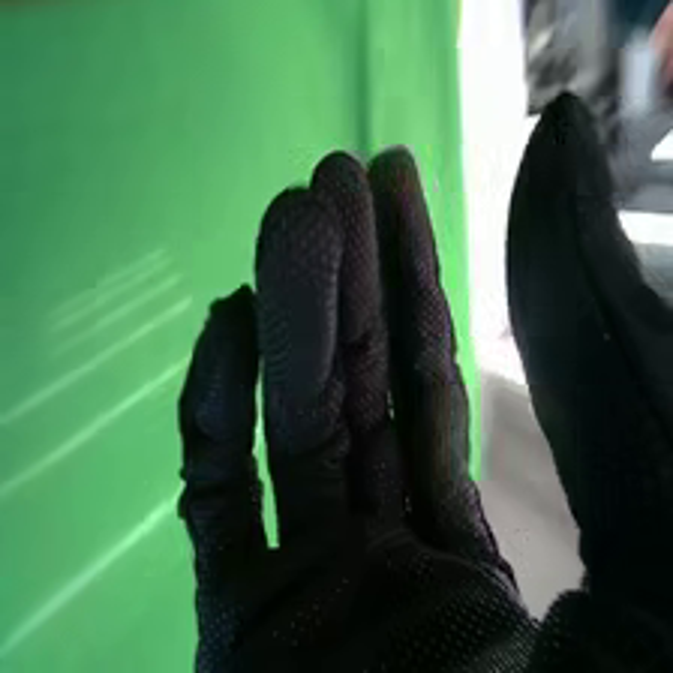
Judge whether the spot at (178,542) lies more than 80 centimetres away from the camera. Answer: No
